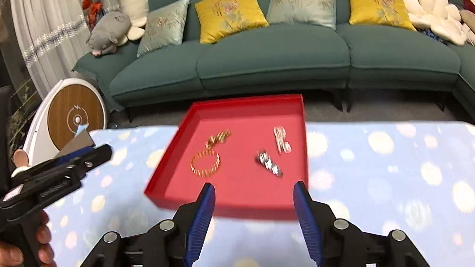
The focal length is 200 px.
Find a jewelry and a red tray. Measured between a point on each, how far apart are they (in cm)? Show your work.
Jewelry: at (263, 158), depth ≈ 32.4 cm
Red tray: at (248, 190), depth ≈ 30.1 cm
Difference across the image ≈ 5.3 cm
Depth difference = 32.4 - 30.1 = 2.3 cm
Distance = √(difference across the image² + depth difference²) = √(5.3² + 2.3²) = 5.8 cm
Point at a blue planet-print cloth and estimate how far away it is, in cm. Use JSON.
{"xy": [417, 180], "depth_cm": 23.8}
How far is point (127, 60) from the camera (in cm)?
118.7
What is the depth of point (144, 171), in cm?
36.9
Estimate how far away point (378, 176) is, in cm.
26.8
